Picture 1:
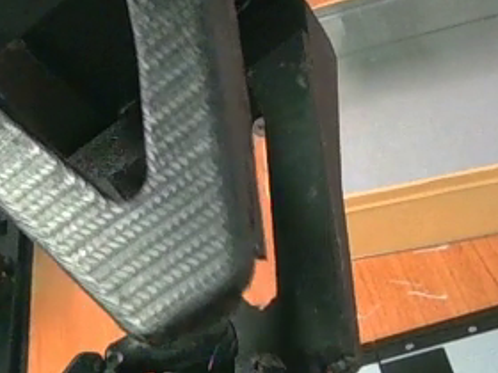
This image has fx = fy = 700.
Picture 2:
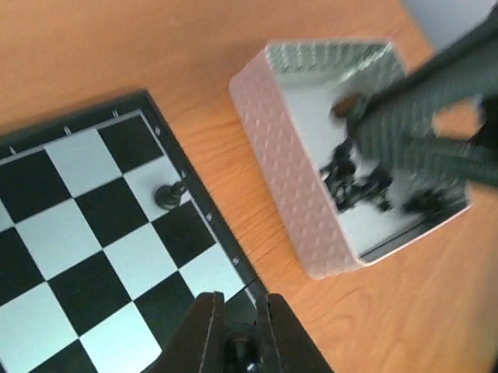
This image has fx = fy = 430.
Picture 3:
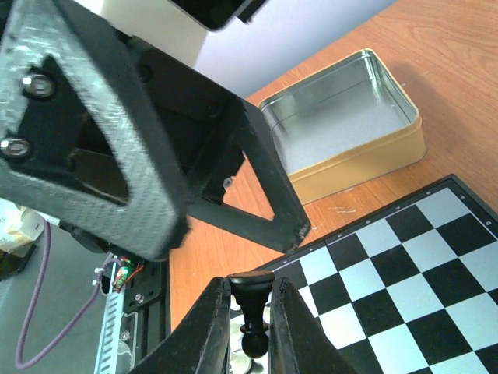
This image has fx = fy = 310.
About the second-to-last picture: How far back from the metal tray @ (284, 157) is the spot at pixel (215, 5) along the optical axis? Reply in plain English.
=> The camera's distance to the spot at pixel (215, 5) is greater than its distance to the metal tray @ (284, 157) by 58mm.
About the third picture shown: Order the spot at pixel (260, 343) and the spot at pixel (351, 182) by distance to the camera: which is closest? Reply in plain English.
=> Of the two, the spot at pixel (260, 343) and the spot at pixel (351, 182), the one nearest the camera is the spot at pixel (260, 343).
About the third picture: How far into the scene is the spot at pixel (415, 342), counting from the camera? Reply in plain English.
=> The spot at pixel (415, 342) appears at a camera distance of 229mm.
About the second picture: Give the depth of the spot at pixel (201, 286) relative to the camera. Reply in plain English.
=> The spot at pixel (201, 286) lies at roughly 250mm from the camera.
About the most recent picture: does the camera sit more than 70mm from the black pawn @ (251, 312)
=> yes
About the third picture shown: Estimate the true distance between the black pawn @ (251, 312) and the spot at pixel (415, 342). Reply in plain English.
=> The black pawn @ (251, 312) and the spot at pixel (415, 342) sit about 207mm from each other.
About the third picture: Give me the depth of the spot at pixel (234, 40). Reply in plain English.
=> Relative to the camera, the spot at pixel (234, 40) sits at a depth of 619mm.
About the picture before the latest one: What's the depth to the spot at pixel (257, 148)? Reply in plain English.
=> Seen from the camera, the spot at pixel (257, 148) lies at a depth of 324mm.
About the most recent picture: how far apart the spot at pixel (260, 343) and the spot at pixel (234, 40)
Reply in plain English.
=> The Euclidean distance from the spot at pixel (260, 343) to the spot at pixel (234, 40) measures 632mm.
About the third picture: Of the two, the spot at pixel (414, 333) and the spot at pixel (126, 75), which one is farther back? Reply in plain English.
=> Between the spot at pixel (414, 333) and the spot at pixel (126, 75), the one lying at greater depth is the spot at pixel (414, 333).
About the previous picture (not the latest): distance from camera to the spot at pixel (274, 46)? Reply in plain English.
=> The range from the camera to the spot at pixel (274, 46) is 313mm.
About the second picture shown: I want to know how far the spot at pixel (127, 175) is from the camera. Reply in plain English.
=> The spot at pixel (127, 175) has a depth from the camera of 247mm.
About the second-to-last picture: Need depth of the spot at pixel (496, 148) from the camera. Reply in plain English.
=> Looking through the camera, the spot at pixel (496, 148) is about 167mm away.
